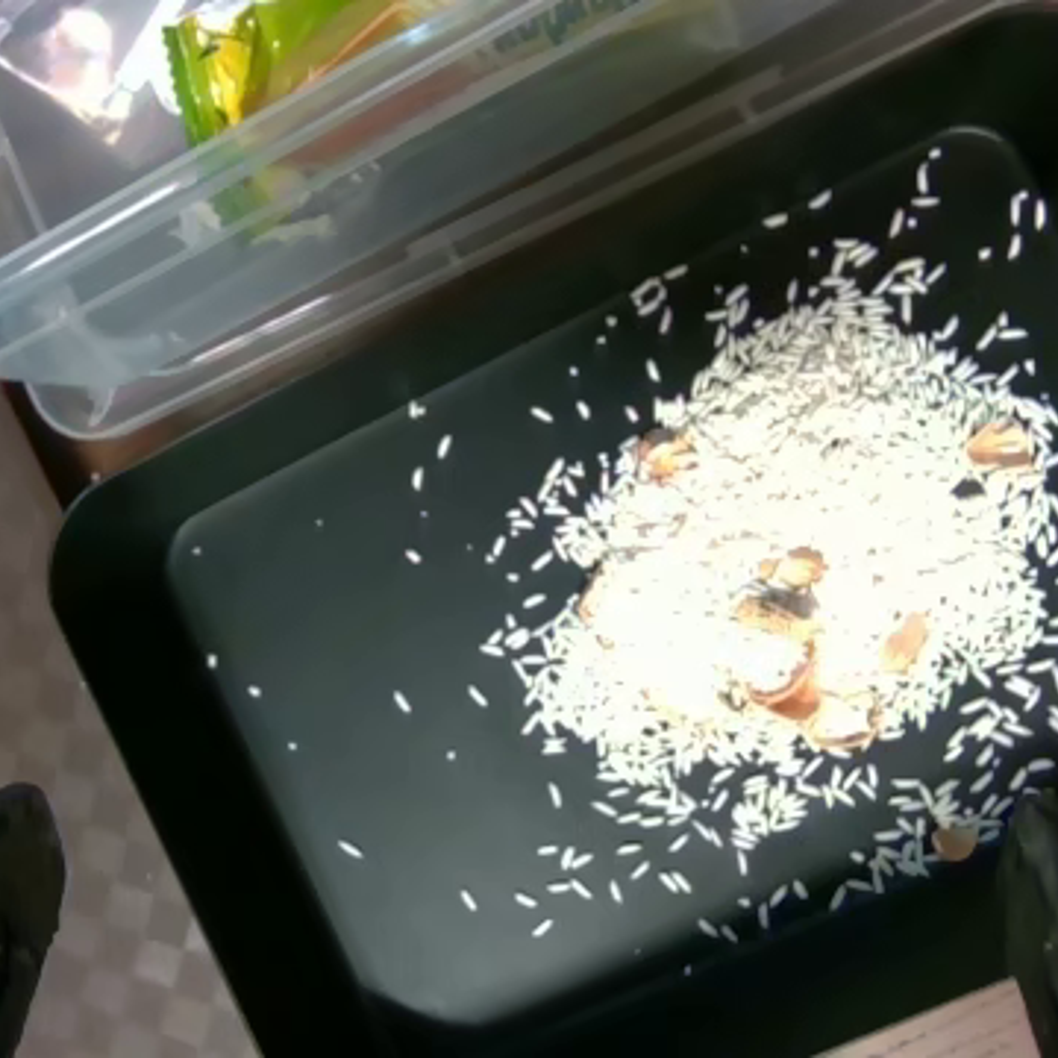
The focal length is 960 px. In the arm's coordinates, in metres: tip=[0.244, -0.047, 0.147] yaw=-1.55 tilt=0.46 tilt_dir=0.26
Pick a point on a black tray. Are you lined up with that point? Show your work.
Black tray: at (1033, 92)
Going straight down, the gripper lands at: (589, 671)
Gap right in the picture ≈ 0.101 m
Gap up in the picture ≈ 0.137 m
Picture right, in the arm's axes = (cos(yaw), sin(yaw)) = (cos(-1.55), sin(-1.55)) = (0.021, -1.000)
Picture up, in the arm's axes = (-sin(yaw), cos(yaw)) = (1.000, 0.021)
Move = gap right × picture right + gap up × picture up = 0.101 × (0.021, -1.000) + 0.137 × (1.000, 0.021) = (0.139, -0.098) m
Goal = tip + move = (0.244, -0.047) + (0.139, -0.098) = (0.383, -0.145) m
Length of the move = √(0.139² + (-0.098)²) = 0.170 m
Lined up (within 0.02 m)? 0.170 ≥ 0.02, so no
